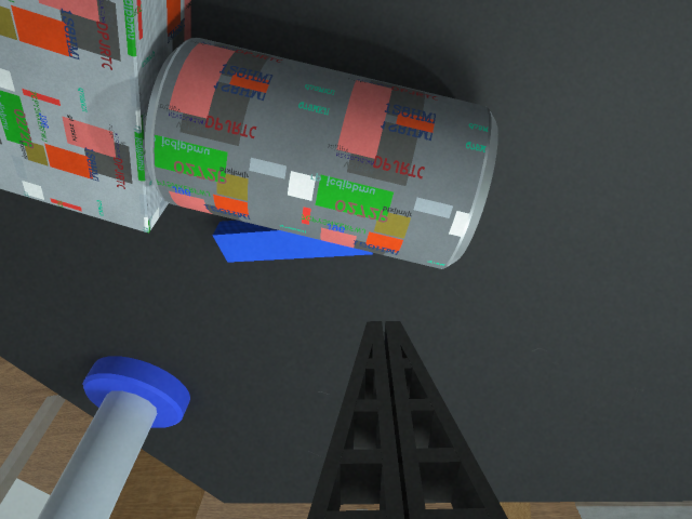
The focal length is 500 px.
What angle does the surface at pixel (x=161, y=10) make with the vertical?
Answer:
approx. 0°
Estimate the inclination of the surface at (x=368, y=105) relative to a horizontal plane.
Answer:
approx. 74°
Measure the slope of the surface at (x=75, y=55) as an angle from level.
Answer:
approx. 0°
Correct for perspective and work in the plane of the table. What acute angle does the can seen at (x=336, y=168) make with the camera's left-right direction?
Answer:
approx. 9°
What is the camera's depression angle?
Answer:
approx. 44°
